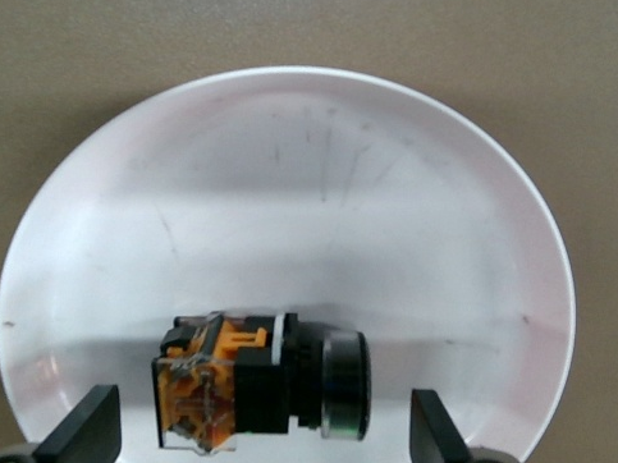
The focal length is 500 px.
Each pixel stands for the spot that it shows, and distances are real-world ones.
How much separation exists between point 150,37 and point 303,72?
0.050 meters

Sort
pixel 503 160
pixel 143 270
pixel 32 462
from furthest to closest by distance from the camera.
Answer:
pixel 143 270 > pixel 503 160 > pixel 32 462

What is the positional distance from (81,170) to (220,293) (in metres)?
0.060

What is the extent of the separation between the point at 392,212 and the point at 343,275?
0.090 ft

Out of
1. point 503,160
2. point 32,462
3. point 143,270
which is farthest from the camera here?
point 143,270

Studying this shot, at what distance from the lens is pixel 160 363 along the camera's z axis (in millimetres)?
151

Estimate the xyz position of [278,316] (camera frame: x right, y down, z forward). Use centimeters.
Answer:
(-1.0, 2.8, 16.3)

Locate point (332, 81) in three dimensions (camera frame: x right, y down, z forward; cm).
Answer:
(0.6, -4.2, 13.8)

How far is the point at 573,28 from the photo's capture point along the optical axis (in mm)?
152

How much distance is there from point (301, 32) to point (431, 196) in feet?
0.217

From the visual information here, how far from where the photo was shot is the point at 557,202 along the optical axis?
6.69 inches

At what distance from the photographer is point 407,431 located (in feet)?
0.631

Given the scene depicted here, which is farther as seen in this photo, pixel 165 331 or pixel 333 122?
pixel 165 331

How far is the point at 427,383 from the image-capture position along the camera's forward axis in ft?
0.612

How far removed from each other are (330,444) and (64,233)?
0.406 ft

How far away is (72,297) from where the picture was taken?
164mm

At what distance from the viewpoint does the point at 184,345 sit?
158 millimetres

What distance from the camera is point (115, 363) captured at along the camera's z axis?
6.88 inches

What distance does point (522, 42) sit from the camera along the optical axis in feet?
0.501

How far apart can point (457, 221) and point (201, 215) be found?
84mm

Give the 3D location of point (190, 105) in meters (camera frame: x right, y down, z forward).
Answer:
(-0.034, -0.036, 0.141)

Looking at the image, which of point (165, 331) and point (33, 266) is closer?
point (33, 266)

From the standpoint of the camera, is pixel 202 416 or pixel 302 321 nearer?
pixel 202 416
